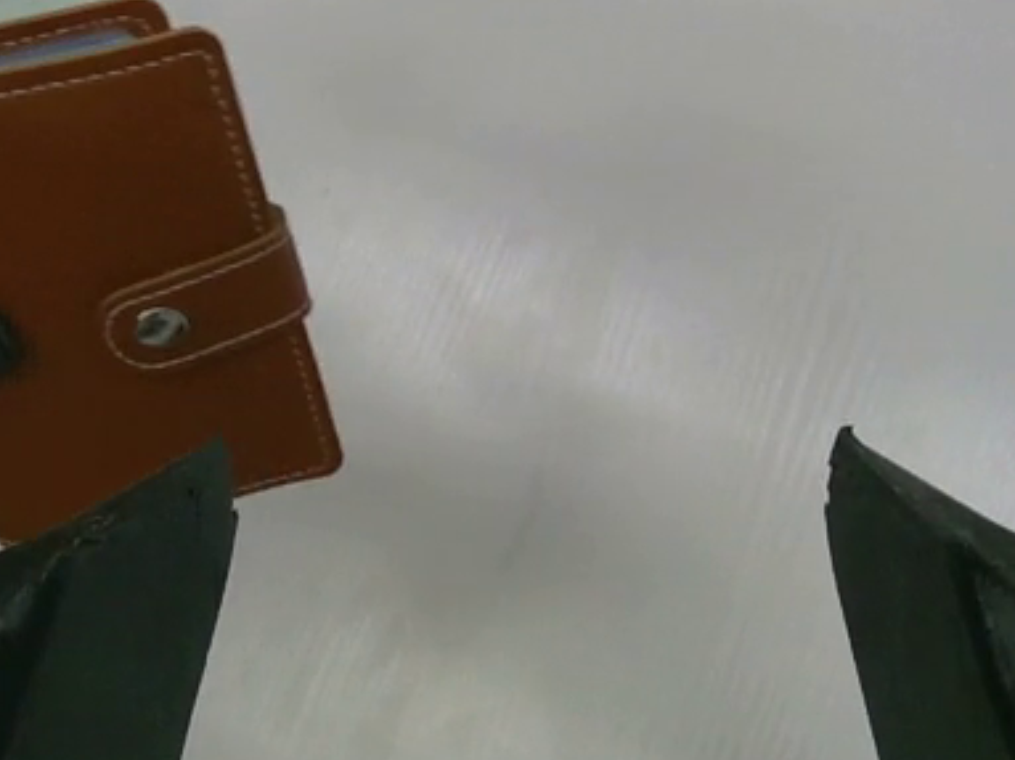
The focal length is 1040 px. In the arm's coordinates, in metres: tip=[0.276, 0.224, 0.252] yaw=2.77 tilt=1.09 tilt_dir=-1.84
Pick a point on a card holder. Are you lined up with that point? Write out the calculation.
Card holder: at (51, 170)
Spot straight below the gripper: (681, 526)
Offset right in the image ≈ -0.084 m
Offset up in the image ≈ 0.054 m
Image right, in the arm's axes = (cos(yaw), sin(yaw)) = (cos(2.77), sin(2.77)) = (-0.932, 0.363)
Image up, in the arm's axes = (-sin(yaw), cos(yaw)) = (-0.363, -0.932)
Move = offset right * image right + offset up * image up = -0.084 * (-0.932, 0.363) + 0.054 * (-0.363, -0.932) = (0.059, -0.081) m
Target = tip + move = (0.276, 0.224) + (0.059, -0.081) = (0.335, 0.143) m
Distance to move = sqrt(0.059^2 + (-0.081)^2) = 0.100 m
Lined up (within 0.02 m)? 0.100 >= 0.02, so no
